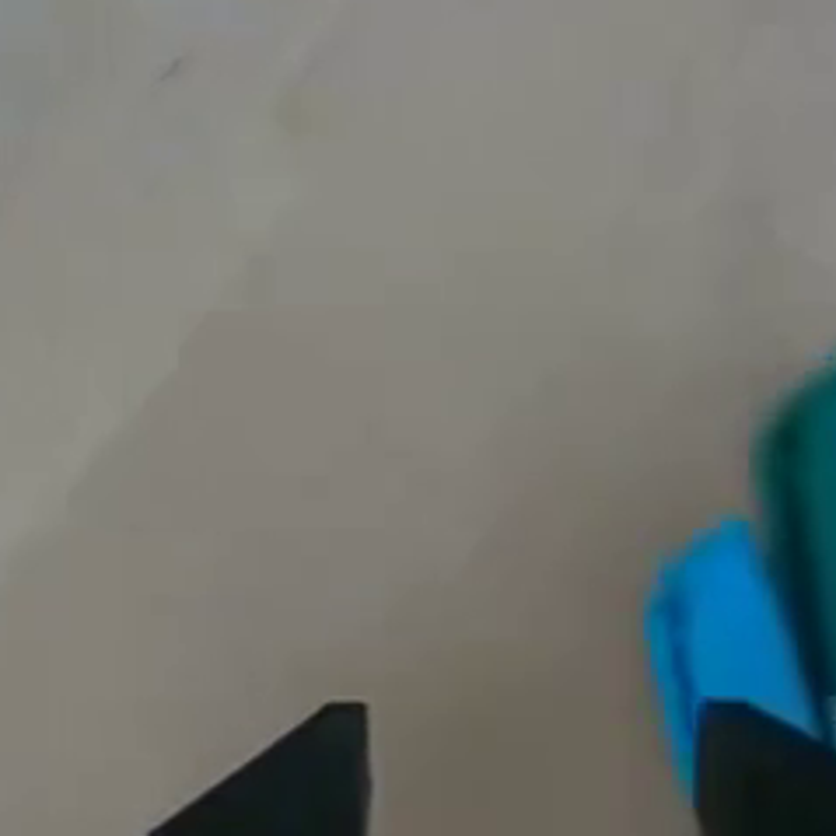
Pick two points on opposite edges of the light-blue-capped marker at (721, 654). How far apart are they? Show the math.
True size ≈ 1.5 cm
Edge pixels: (653, 674), (788, 636)
Apparent size = √((788 − 653)² + (674 − 636)²) = 140 px
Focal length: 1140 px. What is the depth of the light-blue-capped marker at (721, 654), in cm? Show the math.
Depth = focal length × true size / apparent size = 1140 × 1.5 / 140 = 12.2 cm
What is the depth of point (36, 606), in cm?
15.0
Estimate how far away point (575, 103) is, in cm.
13.9
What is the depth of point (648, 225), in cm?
13.7
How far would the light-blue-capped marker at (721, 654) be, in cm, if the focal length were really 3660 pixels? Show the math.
Depth = focal length × true size / apparent size = 3660 × 1.5 / 140 = 39.2 cm
